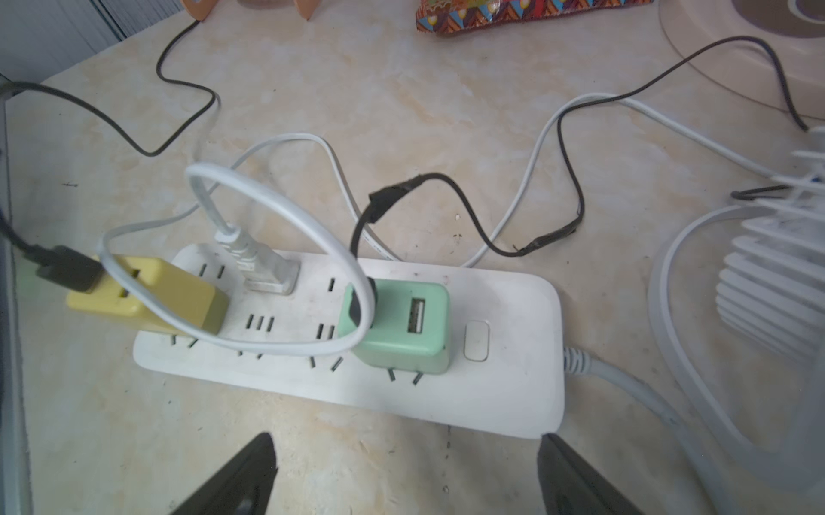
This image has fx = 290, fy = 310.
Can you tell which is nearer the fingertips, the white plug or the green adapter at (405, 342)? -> green adapter
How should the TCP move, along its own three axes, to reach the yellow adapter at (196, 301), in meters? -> left by 0.105 / up by 0.012 / forward by 0.056
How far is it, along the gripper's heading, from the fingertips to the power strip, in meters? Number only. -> 0.032
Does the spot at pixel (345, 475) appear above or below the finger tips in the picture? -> below
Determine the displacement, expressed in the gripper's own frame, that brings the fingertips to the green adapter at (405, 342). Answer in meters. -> left by 0.002 / up by 0.022 / forward by 0.017
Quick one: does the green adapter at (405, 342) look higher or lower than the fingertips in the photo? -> higher
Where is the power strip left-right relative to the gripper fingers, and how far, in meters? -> right by 0.041
